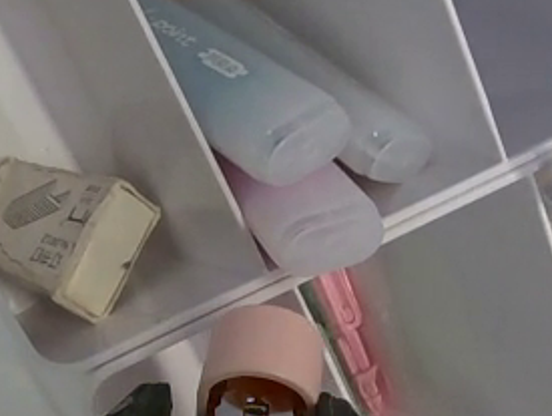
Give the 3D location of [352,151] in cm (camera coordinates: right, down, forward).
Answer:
(1.6, -1.1, 16.8)

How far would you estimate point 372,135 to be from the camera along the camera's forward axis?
6.64 inches

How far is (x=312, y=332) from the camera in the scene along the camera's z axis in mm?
144

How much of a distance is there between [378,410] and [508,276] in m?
0.10

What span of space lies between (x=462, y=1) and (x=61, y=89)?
10.6cm

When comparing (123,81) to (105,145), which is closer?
(123,81)

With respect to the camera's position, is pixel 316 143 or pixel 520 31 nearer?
pixel 316 143

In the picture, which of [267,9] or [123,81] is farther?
[267,9]

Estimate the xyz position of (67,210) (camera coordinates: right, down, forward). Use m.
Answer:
(-0.050, 0.001, 0.189)

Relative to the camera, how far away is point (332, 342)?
0.25 metres

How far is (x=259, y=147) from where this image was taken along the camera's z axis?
154 mm

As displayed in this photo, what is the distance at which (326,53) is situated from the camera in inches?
7.55

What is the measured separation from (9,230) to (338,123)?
93 millimetres

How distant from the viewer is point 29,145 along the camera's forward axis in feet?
0.75

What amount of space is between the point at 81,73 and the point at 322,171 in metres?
0.07

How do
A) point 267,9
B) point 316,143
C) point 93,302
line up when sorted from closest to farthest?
point 316,143
point 93,302
point 267,9

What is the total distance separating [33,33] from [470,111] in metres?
0.12

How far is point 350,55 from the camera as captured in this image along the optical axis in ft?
0.61

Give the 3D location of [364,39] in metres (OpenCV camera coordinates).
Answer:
(0.019, -0.036, 0.180)

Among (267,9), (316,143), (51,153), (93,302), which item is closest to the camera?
(316,143)

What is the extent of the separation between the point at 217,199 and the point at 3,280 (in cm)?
7.3

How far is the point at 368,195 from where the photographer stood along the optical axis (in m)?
0.17

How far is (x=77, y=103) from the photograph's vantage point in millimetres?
209
